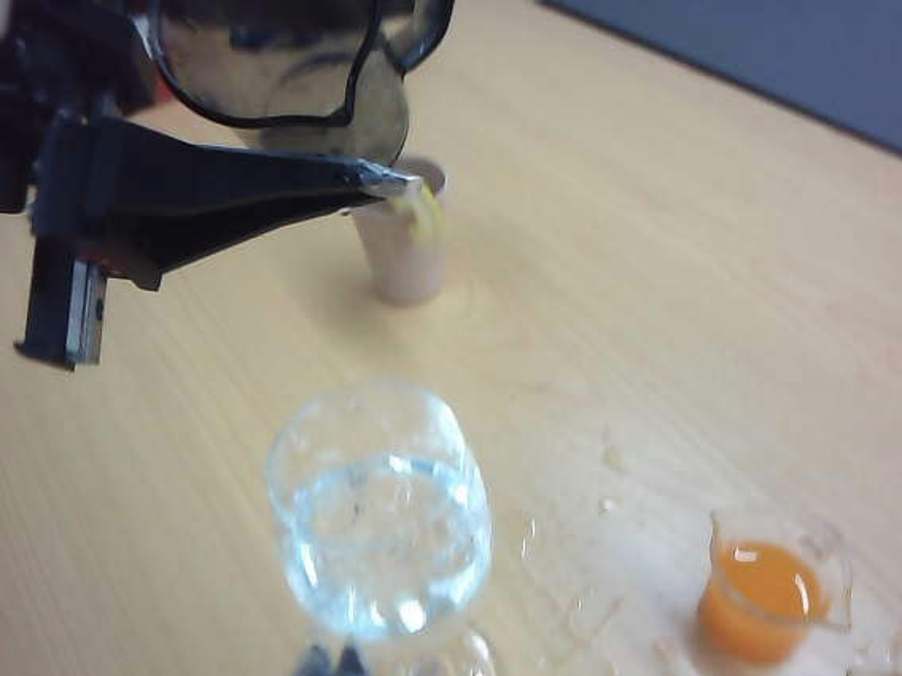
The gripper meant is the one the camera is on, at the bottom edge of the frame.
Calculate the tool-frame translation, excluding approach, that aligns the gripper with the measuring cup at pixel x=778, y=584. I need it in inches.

7.3in to the right, 7.2in down

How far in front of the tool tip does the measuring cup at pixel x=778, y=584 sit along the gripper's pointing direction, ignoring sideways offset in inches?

7.4in

